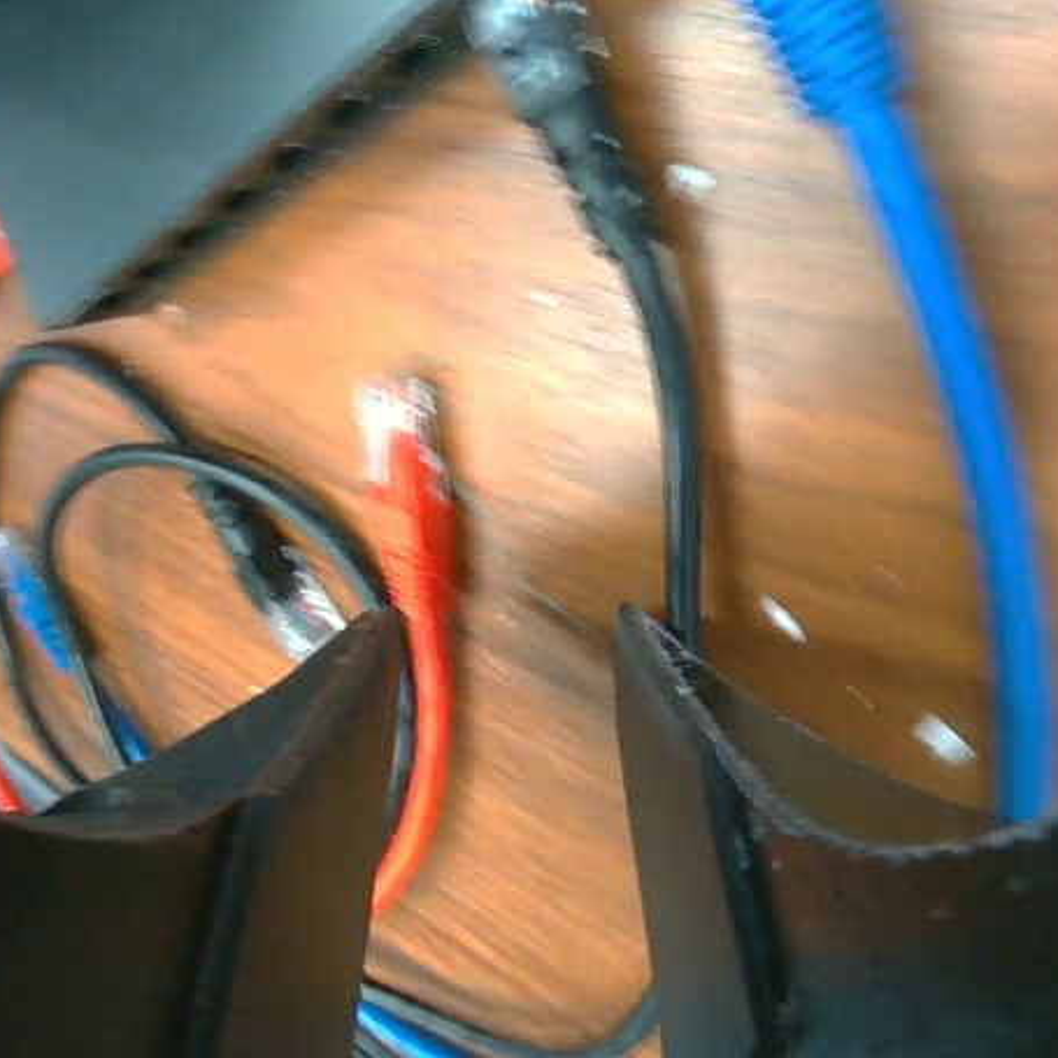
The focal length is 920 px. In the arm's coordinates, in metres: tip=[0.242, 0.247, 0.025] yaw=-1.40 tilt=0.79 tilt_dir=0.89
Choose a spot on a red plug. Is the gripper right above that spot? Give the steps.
Red plug: at (410, 449)
Spot straight below the gripper: (550, 595)
Error right in the image ≈ -0.025 m
Error up in the image ≈ 0.025 m
Image right, in the arm's axes = (cos(yaw), sin(yaw)) = (cos(-1.40), sin(-1.40)) = (0.170, -0.985)
Image up, in the arm's axes = (-sin(yaw), cos(yaw)) = (0.985, 0.170)
Move = error right · image right + error up · image up = -0.025 · (0.170, -0.985) + 0.025 · (0.985, 0.170) = (0.020, 0.029) m
New position = tip + move = (0.242, 0.247) + (0.020, 0.029) = (0.262, 0.276) m
Length of the move = √(0.020² + 0.029²) = 0.035 m
Lined up (within 0.02 m)? 0.035 ≥ 0.02, so no
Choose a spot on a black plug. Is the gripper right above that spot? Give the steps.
Black plug: at (529, 33)
Spot straight below the gripper: (550, 595)
Error right in the image ≈ 0.008 m, ignoring height (the point only appears left of the landing spot because of the viewpoint)
Error up in the image ≈ 0.086 m
Image right, in the arm's axes = (cos(yaw), sin(yaw)) = (cos(-1.40), sin(-1.40)) = (0.170, -0.985)
Image up, in the arm's axes = (-sin(yaw), cos(yaw)) = (0.985, 0.170)
Move = error right · image right + error up · image up = 0.008 · (0.170, -0.985) + 0.086 · (0.985, 0.170) = (0.086, 0.007) m
New position = tip + move = (0.242, 0.247) + (0.086, 0.007) = (0.328, 0.254) m
Length of the move = √(0.086² + 0.007²) = 0.086 m
Lined up (within 0.02 m)? 0.086 ≥ 0.02, so no
